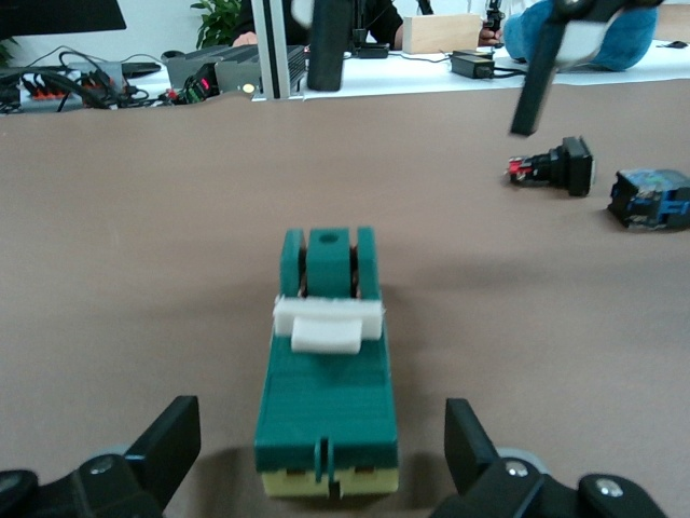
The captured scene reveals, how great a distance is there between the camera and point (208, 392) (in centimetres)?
17.6

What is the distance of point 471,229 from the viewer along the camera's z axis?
0.288 metres

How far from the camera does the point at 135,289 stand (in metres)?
0.241

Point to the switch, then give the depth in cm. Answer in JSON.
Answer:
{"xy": [327, 405], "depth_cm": 13.0}

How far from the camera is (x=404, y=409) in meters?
0.164

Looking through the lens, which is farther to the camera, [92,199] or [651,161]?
[651,161]

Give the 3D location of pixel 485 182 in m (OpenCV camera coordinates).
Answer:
(0.117, -0.069, 0.356)

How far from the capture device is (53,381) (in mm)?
183

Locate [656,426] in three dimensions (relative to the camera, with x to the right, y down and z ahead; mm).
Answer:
(114, 61, 154)

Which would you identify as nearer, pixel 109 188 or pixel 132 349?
pixel 132 349

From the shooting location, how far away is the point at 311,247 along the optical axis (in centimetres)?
18.1

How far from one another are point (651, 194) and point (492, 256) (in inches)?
4.55

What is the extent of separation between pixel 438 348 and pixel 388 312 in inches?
1.34

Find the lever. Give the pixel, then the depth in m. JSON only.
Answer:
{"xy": [327, 323], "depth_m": 0.143}

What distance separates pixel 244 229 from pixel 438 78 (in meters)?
0.655

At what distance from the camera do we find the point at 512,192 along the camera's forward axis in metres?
0.337

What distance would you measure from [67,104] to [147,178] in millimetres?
431

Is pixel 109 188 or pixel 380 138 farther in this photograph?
pixel 380 138

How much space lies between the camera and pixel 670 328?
19.8cm
